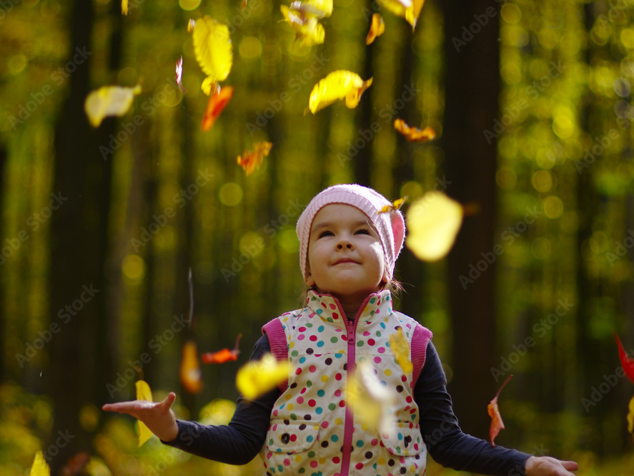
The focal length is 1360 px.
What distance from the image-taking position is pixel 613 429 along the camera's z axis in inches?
935

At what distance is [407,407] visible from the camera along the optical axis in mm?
4431

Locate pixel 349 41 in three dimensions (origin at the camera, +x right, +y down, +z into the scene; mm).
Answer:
(481, -2936, 20325)

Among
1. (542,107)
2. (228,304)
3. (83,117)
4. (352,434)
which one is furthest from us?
(228,304)

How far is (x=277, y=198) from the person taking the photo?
26.4 metres

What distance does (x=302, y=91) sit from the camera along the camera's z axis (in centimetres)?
2208

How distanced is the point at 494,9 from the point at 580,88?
32.4ft

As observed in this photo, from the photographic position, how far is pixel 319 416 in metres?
4.27

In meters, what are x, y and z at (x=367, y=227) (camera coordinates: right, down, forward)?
(0.18, -0.04, 4.76)

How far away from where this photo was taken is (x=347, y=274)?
4.56 metres

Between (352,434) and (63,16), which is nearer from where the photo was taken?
(352,434)

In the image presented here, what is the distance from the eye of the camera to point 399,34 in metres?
16.9

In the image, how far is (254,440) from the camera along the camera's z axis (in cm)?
443

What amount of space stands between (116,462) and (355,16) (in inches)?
309

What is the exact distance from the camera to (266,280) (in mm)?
32637

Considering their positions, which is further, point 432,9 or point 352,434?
point 432,9

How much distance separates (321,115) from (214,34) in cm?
1568

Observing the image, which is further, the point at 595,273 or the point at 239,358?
the point at 239,358

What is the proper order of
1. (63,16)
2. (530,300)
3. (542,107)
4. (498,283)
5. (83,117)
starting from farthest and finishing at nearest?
(530,300), (542,107), (63,16), (83,117), (498,283)

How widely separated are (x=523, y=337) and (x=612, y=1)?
453 inches

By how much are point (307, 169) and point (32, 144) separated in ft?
18.3

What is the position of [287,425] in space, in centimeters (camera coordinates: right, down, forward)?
(-9, 60, 434)

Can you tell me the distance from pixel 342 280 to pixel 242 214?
85.6ft
